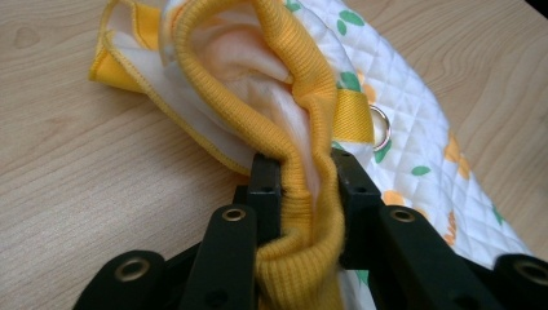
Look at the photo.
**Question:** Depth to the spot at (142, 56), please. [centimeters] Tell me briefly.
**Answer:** The spot at (142, 56) has a depth from the camera of 9.7 cm.

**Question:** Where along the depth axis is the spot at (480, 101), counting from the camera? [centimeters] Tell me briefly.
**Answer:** Measured from the camera, the spot at (480, 101) is 21.0 cm away.

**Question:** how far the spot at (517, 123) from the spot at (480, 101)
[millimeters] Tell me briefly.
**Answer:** The spot at (517, 123) and the spot at (480, 101) sit about 32 mm from each other.

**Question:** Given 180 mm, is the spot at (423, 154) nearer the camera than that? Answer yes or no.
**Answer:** yes

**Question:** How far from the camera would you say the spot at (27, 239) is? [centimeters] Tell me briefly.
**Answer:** The distance between the lens and the spot at (27, 239) is 11.2 cm.

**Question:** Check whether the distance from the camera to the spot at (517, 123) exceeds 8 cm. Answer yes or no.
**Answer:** yes

